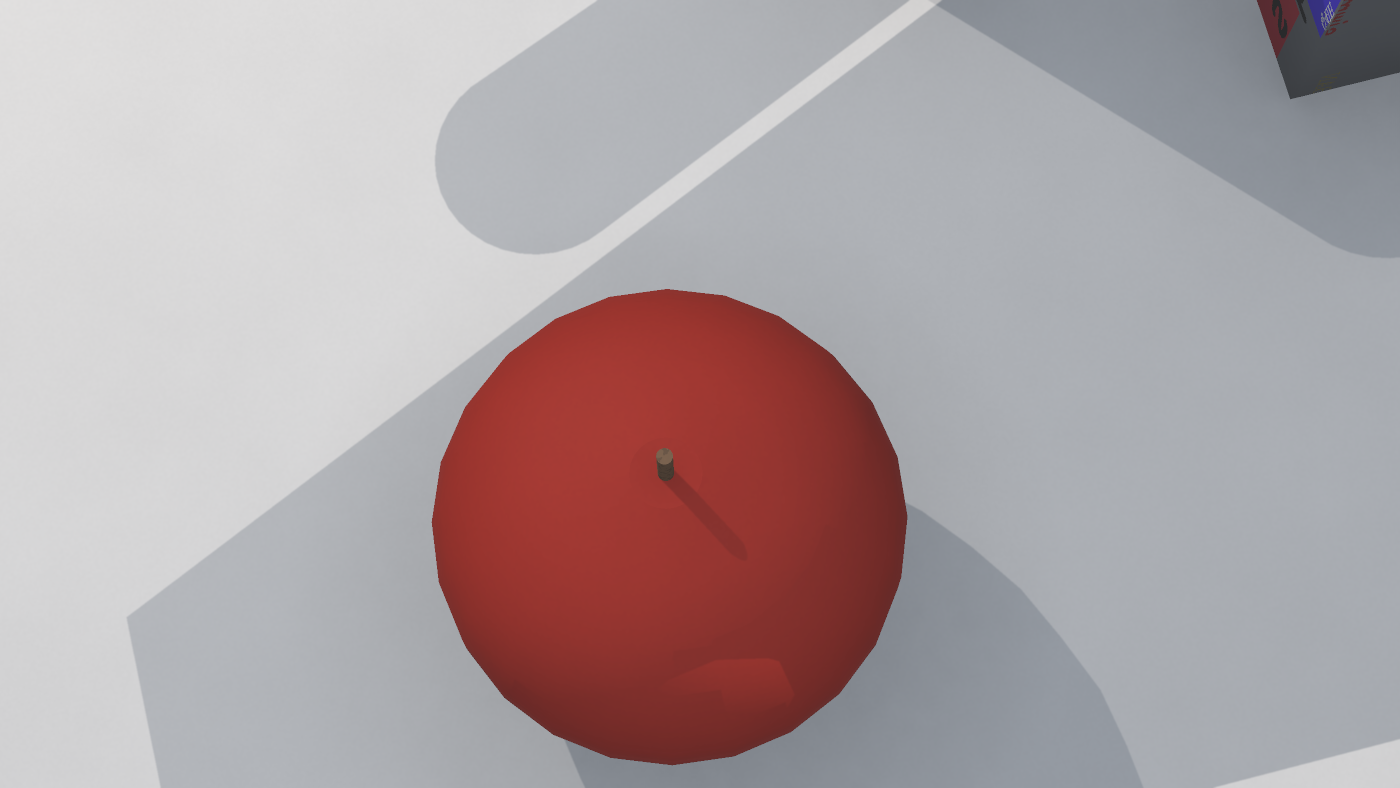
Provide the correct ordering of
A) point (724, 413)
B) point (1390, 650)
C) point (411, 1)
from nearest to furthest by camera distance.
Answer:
point (724, 413) → point (1390, 650) → point (411, 1)

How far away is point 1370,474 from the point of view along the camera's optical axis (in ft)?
1.58

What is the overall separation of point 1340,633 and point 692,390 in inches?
5.31

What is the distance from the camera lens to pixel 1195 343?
488 millimetres

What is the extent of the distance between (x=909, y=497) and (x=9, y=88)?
7.22 inches

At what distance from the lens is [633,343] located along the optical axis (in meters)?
0.42

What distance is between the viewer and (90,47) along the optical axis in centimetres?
50.5

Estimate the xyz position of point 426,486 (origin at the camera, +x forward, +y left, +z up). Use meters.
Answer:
(0.482, 0.049, -0.016)

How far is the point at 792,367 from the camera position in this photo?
42.3 centimetres

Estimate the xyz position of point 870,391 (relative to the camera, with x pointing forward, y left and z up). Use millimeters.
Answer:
(486, -31, 0)

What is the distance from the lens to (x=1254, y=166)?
49.7 centimetres

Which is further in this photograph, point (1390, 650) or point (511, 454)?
point (1390, 650)

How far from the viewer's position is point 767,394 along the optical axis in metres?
0.42

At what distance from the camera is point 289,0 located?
508 millimetres

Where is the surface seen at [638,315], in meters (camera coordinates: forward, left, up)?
(0.427, 0.010, 0.012)

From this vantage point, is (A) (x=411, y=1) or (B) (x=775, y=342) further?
(A) (x=411, y=1)

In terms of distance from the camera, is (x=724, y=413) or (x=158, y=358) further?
(x=158, y=358)

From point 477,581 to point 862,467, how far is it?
0.205 feet

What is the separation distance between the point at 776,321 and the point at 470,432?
0.171 ft

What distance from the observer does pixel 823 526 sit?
16.28 inches

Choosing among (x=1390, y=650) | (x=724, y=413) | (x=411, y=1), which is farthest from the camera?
(x=411, y=1)
